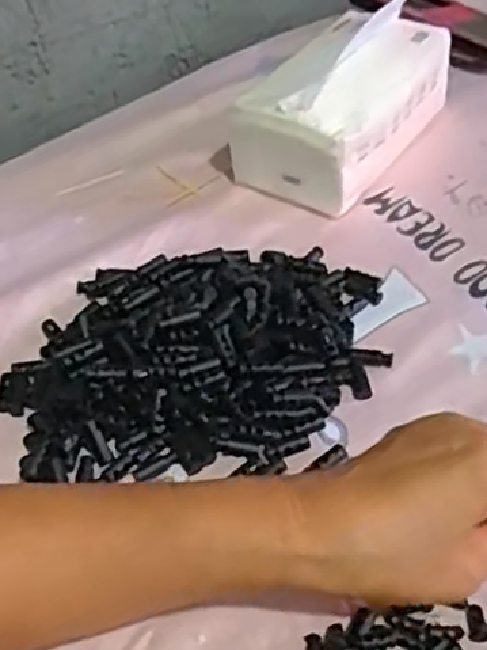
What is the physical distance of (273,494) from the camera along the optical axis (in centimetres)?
33.0

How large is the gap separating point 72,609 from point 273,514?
87 millimetres

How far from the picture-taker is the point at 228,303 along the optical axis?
1.638ft

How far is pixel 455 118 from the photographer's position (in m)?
0.666

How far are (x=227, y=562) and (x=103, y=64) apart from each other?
725 mm

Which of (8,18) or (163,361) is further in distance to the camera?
(8,18)

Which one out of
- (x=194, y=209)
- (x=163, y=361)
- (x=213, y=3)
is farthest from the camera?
(x=213, y=3)

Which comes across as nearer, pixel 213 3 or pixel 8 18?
pixel 8 18

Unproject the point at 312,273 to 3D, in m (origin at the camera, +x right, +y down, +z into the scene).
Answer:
(0.043, -0.032, 0.535)

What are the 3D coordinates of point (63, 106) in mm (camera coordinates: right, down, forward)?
(-194, -233, 938)

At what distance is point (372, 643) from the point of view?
36.9cm

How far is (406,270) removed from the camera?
0.553 metres

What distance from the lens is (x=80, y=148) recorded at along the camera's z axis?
0.658 meters

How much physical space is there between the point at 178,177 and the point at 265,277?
0.142m

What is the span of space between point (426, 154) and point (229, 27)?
44.4 cm

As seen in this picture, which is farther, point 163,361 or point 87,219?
point 87,219

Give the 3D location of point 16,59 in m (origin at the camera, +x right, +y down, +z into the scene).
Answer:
(-0.230, -0.268, 0.890)

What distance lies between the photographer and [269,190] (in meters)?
0.604

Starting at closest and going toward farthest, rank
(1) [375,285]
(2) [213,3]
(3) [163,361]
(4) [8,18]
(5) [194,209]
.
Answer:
(3) [163,361] → (1) [375,285] → (5) [194,209] → (4) [8,18] → (2) [213,3]

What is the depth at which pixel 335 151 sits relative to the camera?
1.817 ft

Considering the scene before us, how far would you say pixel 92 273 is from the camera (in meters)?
0.551

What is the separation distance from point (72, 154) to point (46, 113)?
1.013ft

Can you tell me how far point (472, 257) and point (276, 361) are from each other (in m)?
0.165
